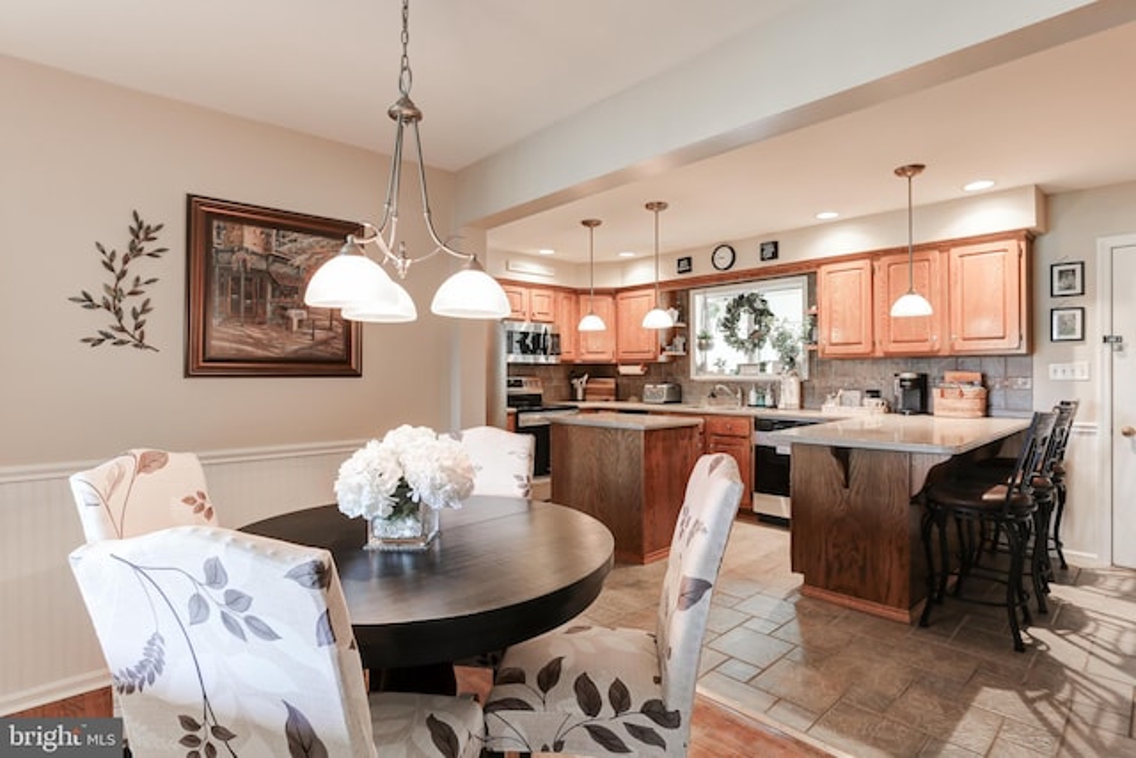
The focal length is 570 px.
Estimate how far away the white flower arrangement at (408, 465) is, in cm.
149.2
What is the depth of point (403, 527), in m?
1.549
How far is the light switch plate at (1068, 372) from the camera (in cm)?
380.9
